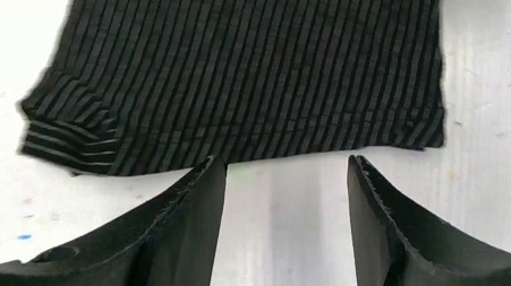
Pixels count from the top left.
- TCP approach distance the striped cloth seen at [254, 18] (inches): 3.5
- left or right from the gripper to the striped cloth: left
